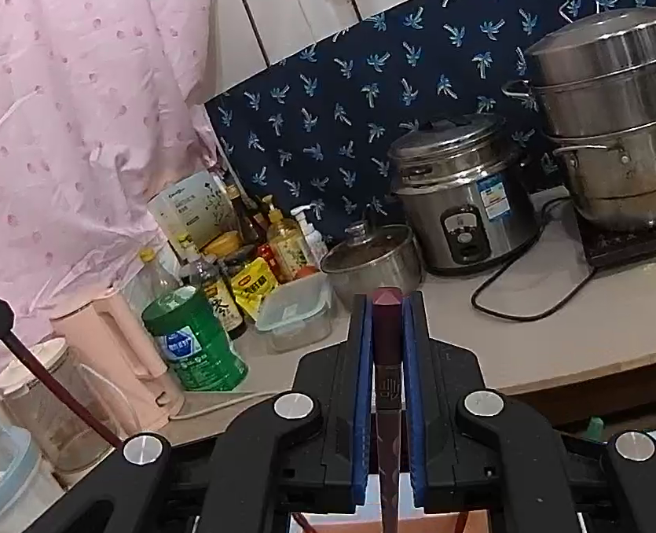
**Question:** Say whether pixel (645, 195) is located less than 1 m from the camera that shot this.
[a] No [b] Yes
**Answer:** b

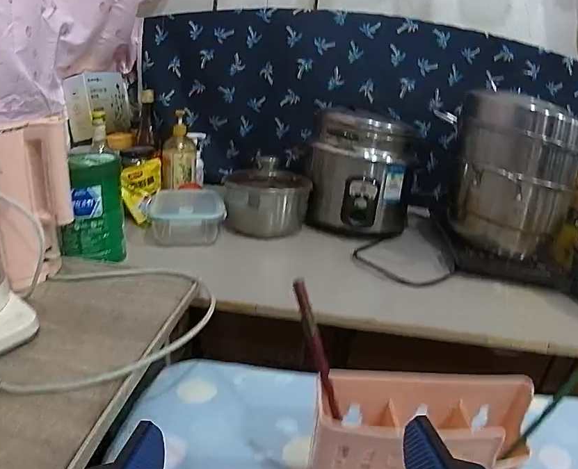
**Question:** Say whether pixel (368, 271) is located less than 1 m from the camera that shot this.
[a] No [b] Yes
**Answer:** b

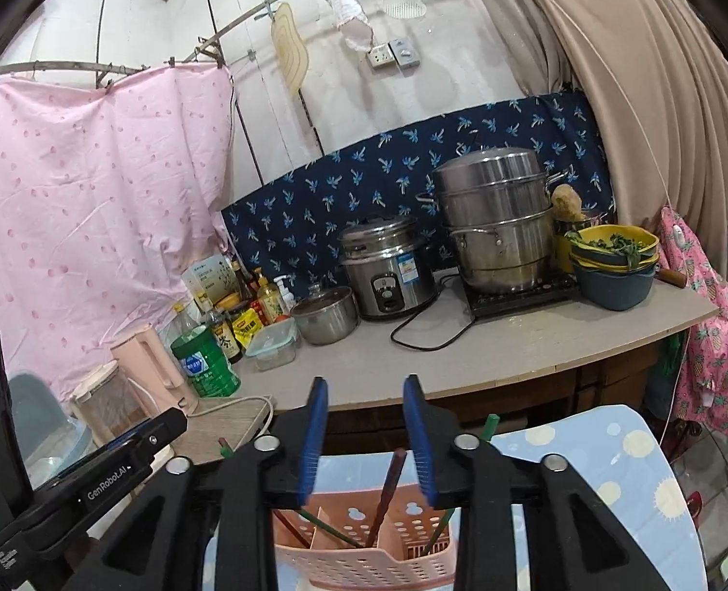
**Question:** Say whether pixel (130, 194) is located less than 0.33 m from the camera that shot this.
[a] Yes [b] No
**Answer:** b

